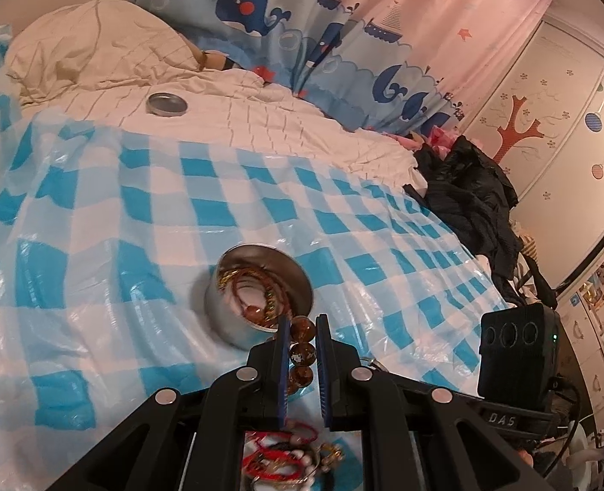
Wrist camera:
Euclidean distance the lid seen at [166, 105] to the tin seen at [233, 320] (centimeters) = 52.3
Euclidean distance pixel [242, 261] to the checked sheet seen at [87, 243] (centimeters) = 15.5
Euclidean distance pixel [378, 414] to pixel [313, 208] (centimeters) = 41.2
Euclidean distance pixel [190, 215] to pixel [398, 157] (centimeters) = 93.0
Euclidean distance pixel [289, 287] to pixel [200, 206] (centimeters) = 15.5
farther object (pixel [289, 287] | the tin seen at [233, 320]) = pixel [289, 287]
